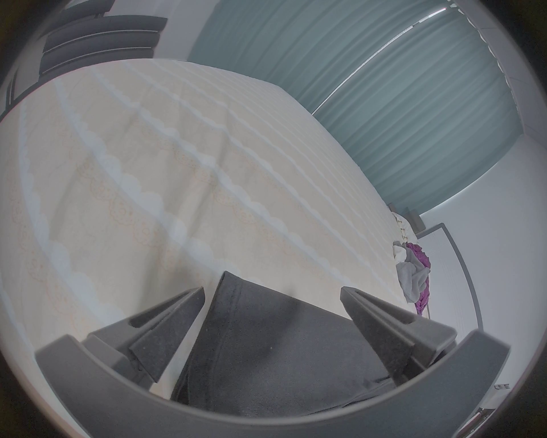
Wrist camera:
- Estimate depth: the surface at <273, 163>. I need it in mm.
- About 232 millimetres.
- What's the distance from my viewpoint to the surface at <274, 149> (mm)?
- About 257 millimetres.
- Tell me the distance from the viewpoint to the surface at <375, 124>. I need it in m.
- About 1.026 metres.
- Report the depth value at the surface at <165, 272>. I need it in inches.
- About 3.3 inches.
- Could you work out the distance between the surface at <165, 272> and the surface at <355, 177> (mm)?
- About 785 millimetres.
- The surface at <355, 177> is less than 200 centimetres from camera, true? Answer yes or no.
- Yes.
